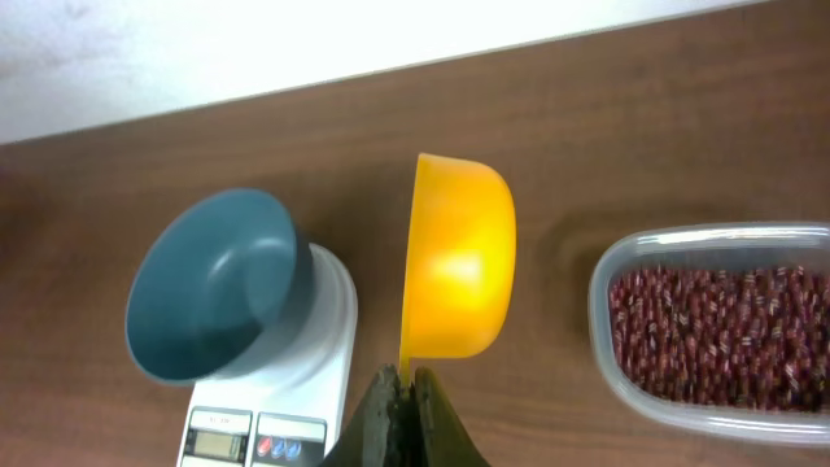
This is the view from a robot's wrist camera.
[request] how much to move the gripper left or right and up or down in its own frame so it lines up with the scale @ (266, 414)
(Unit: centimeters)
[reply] left by 12.5cm / down by 21.8cm
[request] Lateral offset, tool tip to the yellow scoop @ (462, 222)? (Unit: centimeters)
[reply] right by 1.2cm
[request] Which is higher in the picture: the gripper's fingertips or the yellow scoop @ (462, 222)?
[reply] the yellow scoop @ (462, 222)
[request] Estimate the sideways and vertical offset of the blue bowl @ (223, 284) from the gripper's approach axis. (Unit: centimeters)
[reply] left by 18.8cm / down by 14.9cm
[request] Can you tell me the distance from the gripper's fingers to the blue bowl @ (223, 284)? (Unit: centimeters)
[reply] 37.1cm
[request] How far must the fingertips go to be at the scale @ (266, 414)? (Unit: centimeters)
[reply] 31.4cm
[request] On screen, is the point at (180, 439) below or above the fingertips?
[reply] below
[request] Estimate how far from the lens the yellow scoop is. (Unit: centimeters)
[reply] 10.3cm
